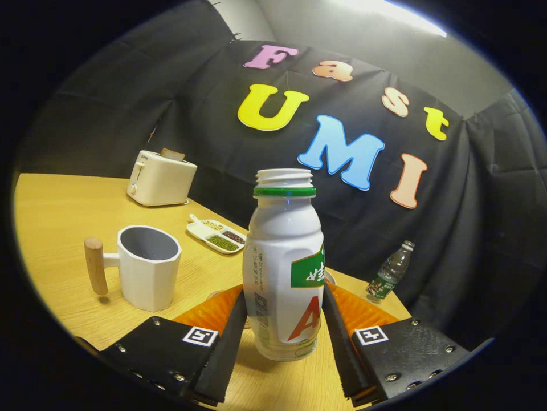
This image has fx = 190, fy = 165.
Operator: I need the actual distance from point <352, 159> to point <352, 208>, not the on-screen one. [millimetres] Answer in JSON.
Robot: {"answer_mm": 229}
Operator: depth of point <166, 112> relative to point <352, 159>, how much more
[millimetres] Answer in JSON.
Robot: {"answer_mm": 143}
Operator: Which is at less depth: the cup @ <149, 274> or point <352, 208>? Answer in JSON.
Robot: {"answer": "cup @ <149, 274>"}
